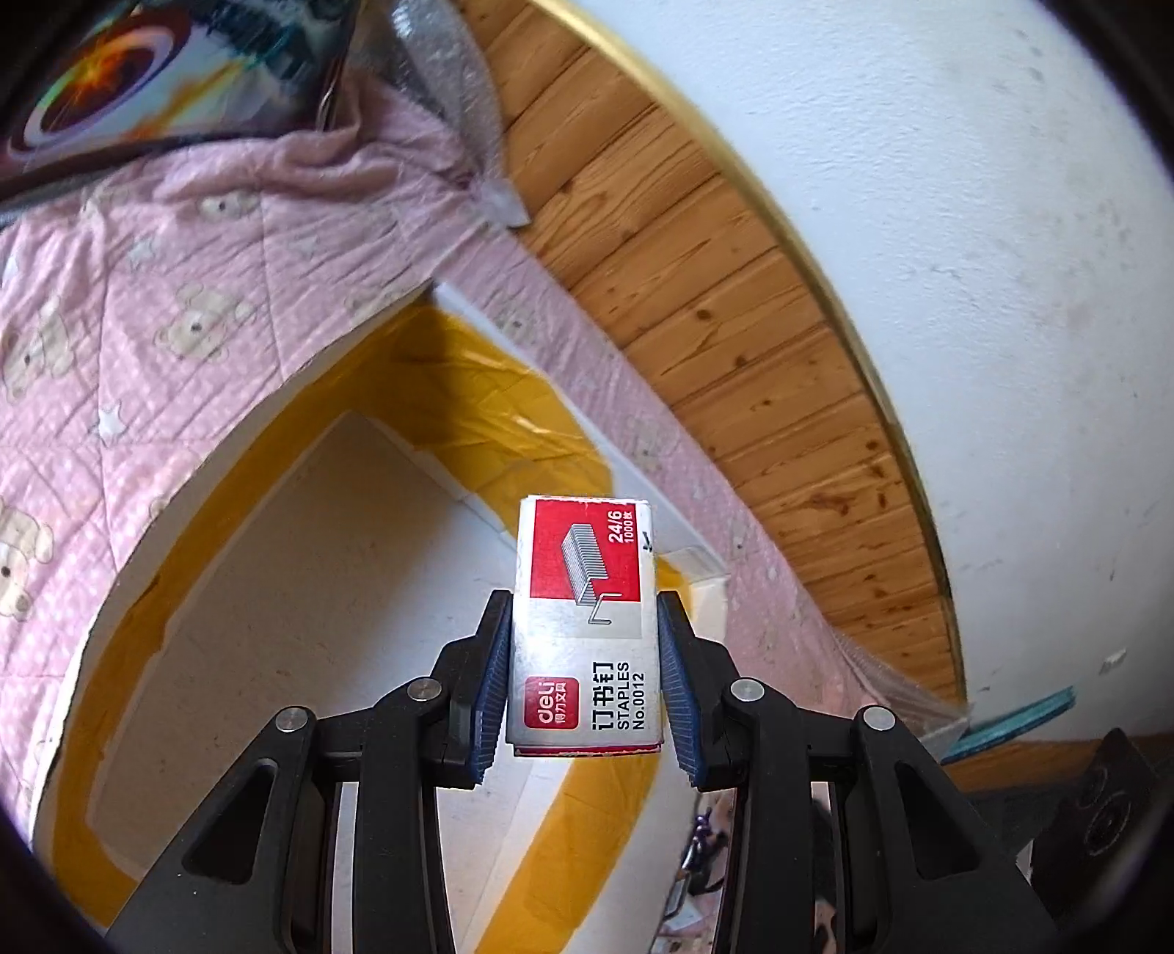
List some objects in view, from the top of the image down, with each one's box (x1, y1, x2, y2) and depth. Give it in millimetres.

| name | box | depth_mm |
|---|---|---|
| white cardboard box | [506, 497, 662, 756] | 99 |
| clear plastic bubble wrap | [831, 630, 969, 761] | 736 |

